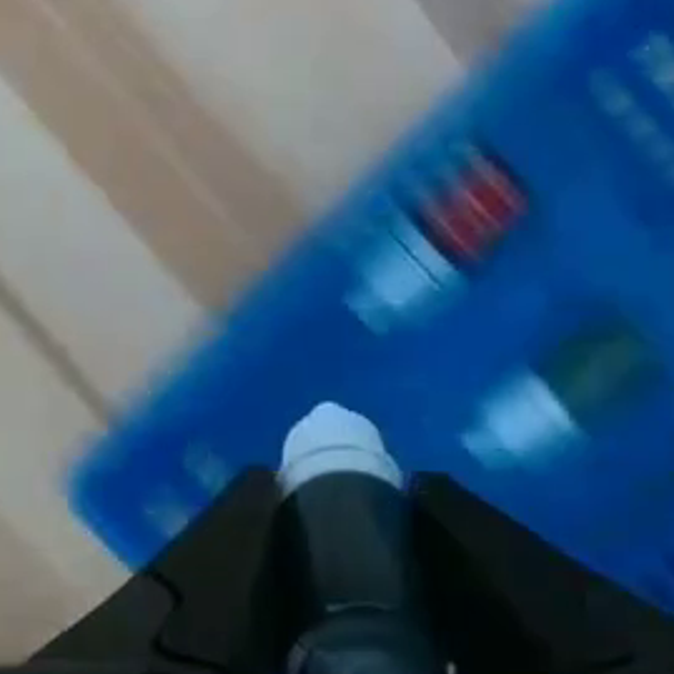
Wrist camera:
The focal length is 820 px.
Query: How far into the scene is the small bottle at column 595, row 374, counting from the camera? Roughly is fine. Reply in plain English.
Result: The small bottle at column 595, row 374 lies at roughly 21 centimeters from the camera.
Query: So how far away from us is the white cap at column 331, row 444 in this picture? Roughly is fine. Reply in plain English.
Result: From the viewpoint of this photo, the white cap at column 331, row 444 is 11 centimeters away.
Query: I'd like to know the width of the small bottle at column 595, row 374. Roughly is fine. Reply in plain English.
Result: For the small bottle at column 595, row 374, the width is 2 centimeters.
